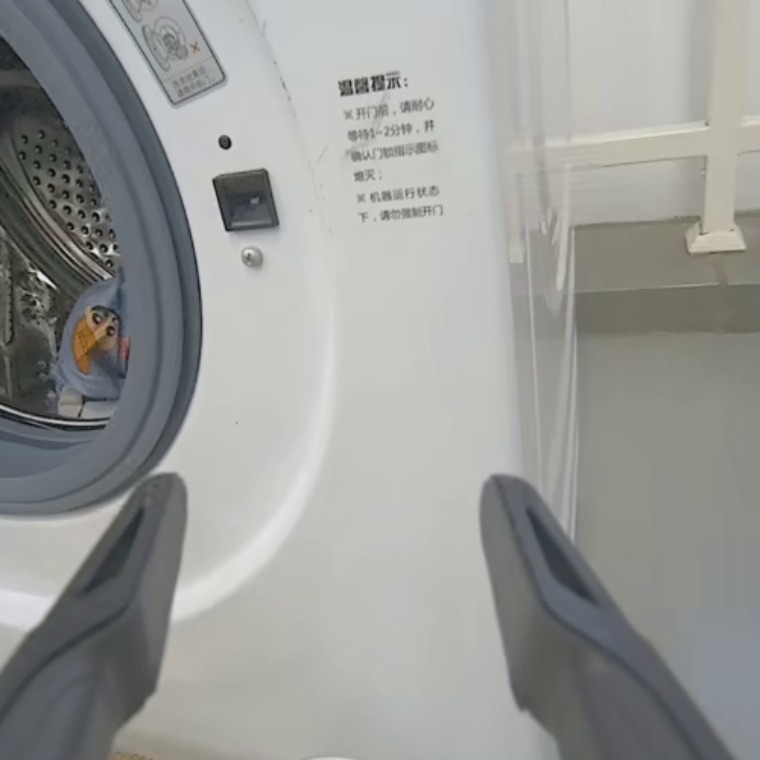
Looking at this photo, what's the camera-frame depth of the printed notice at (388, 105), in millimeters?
222

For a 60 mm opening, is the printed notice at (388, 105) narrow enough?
Yes

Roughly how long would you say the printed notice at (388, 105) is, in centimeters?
4.6

